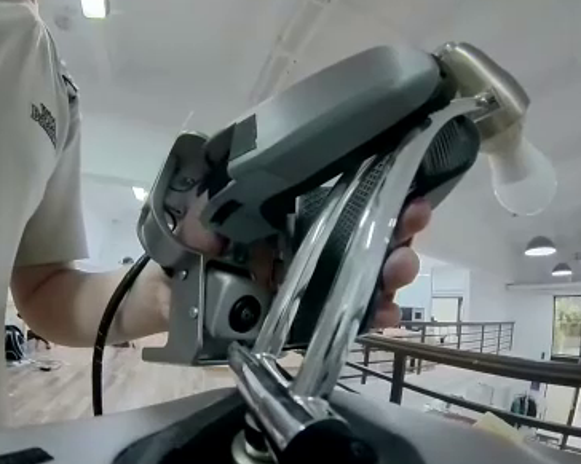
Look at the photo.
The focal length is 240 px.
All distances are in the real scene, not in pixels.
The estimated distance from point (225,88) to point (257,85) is 37 centimetres.
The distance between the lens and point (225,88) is 262 centimetres.
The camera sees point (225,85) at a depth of 258 centimetres.
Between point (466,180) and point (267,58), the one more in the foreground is point (267,58).
